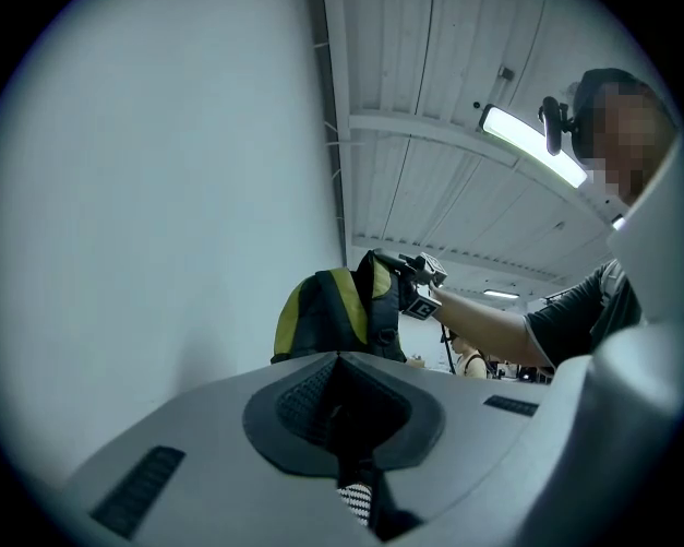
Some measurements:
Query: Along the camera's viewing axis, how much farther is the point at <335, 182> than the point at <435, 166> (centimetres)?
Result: 41 centimeters
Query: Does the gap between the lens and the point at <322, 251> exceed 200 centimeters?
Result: no
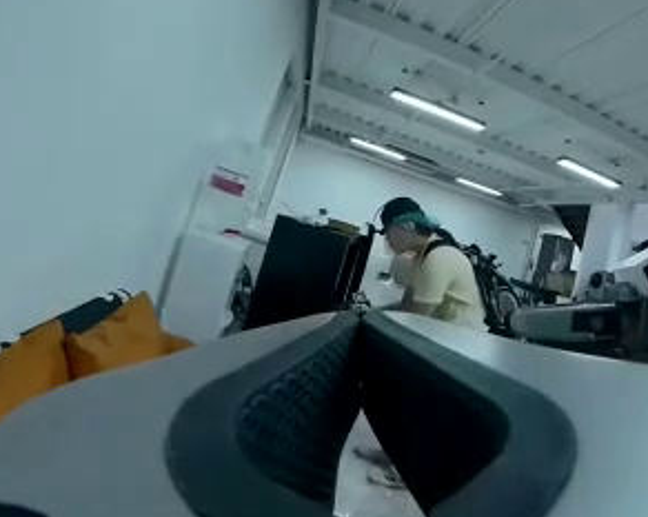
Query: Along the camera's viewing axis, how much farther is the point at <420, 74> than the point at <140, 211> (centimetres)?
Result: 218 centimeters
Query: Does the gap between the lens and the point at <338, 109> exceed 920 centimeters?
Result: no
